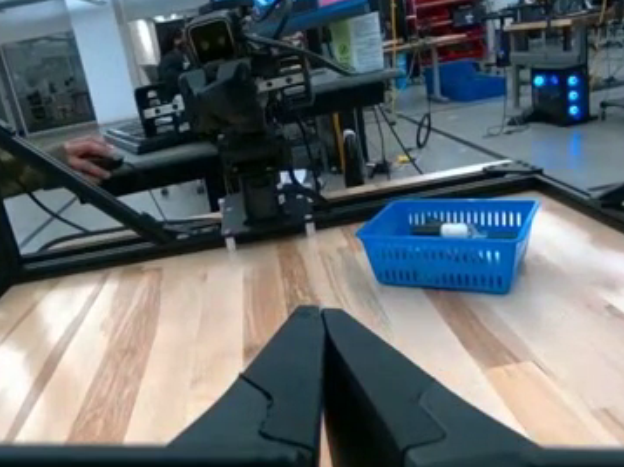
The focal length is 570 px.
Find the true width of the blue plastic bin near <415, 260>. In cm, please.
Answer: Roughly 14.4 centimeters
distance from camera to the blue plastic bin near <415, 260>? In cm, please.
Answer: Roughly 52.7 centimeters
